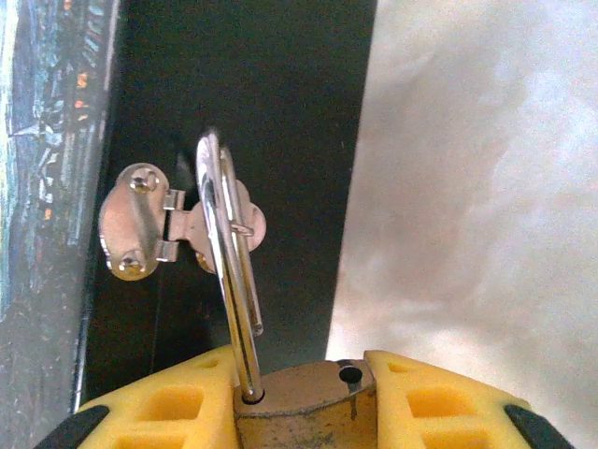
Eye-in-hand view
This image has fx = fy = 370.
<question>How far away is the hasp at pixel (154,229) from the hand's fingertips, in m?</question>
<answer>0.050</answer>
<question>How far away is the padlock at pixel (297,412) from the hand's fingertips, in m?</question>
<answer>0.023</answer>
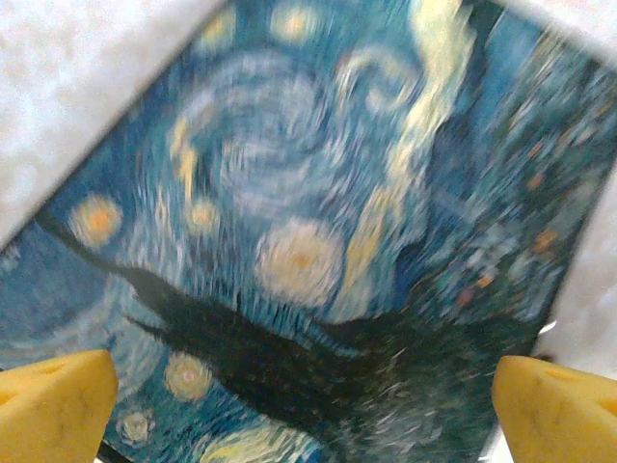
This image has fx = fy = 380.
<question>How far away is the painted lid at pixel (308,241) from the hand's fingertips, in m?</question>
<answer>0.054</answer>
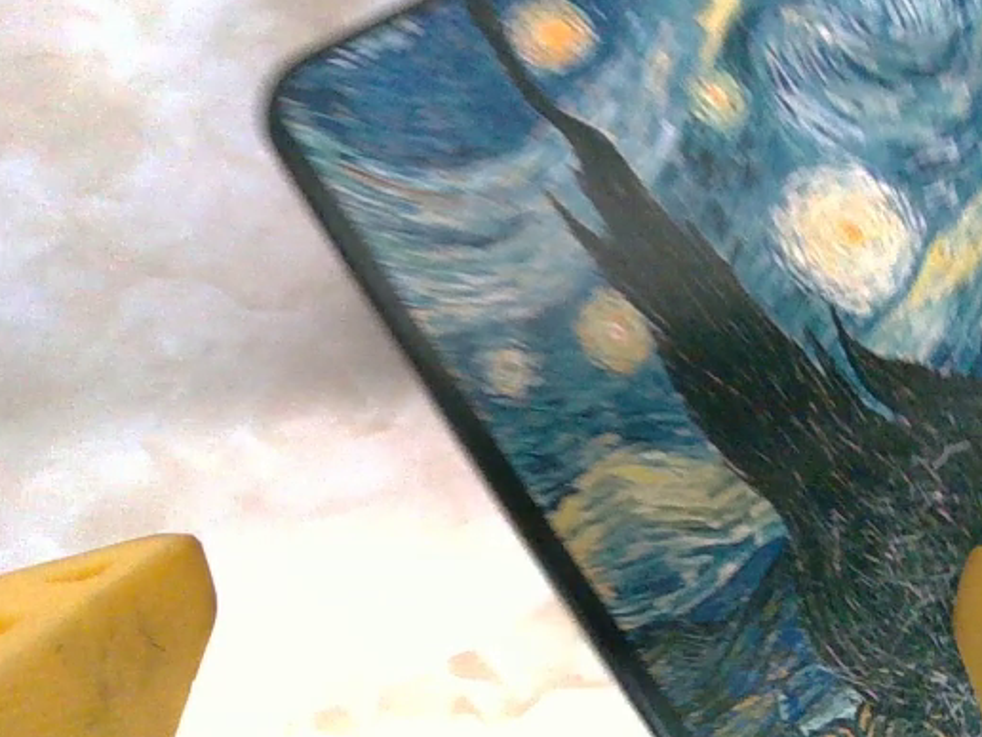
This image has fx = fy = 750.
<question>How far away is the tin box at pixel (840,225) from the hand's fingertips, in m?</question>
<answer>0.094</answer>
